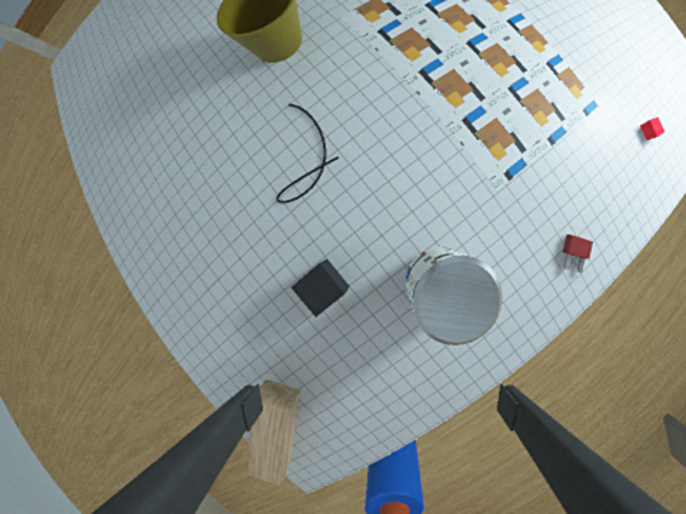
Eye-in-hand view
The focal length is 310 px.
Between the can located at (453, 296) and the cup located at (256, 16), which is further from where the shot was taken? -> the cup
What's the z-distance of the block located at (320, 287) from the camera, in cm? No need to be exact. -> about 31 centimeters
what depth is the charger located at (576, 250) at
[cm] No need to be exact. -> about 29 centimeters
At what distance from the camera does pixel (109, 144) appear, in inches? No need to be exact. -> about 15 inches
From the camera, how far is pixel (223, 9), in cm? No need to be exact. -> about 26 centimeters
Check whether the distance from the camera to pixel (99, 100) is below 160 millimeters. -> no
